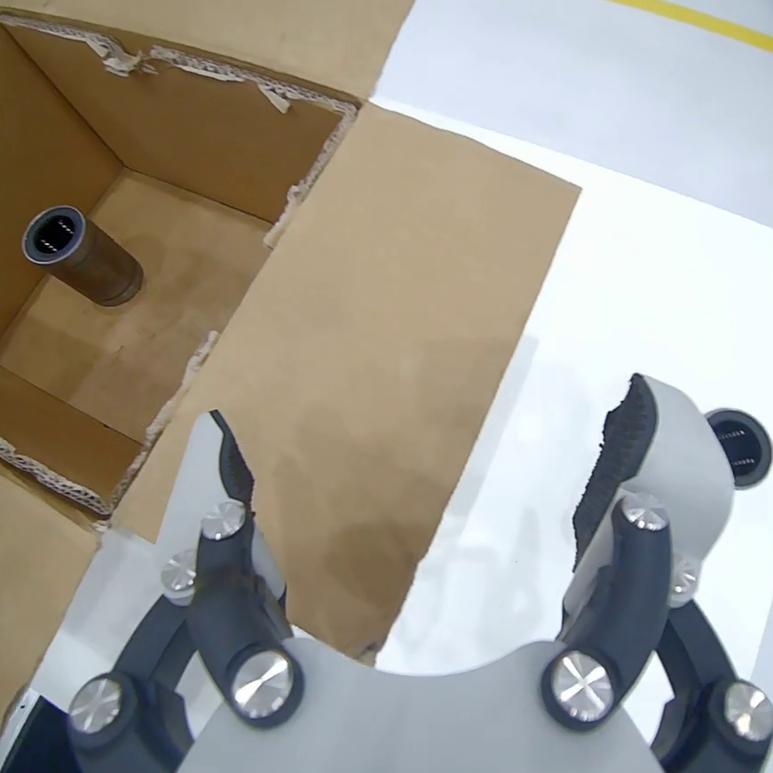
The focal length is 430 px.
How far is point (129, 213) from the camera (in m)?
0.38
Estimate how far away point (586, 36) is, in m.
1.31
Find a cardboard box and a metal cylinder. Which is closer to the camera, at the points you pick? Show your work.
Cardboard box: pixel (177, 93), depth ≈ 26.1 cm
Metal cylinder: pixel (63, 243), depth ≈ 31.9 cm
Comparison: 26.1 < 31.9
Answer: cardboard box
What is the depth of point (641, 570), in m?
0.07
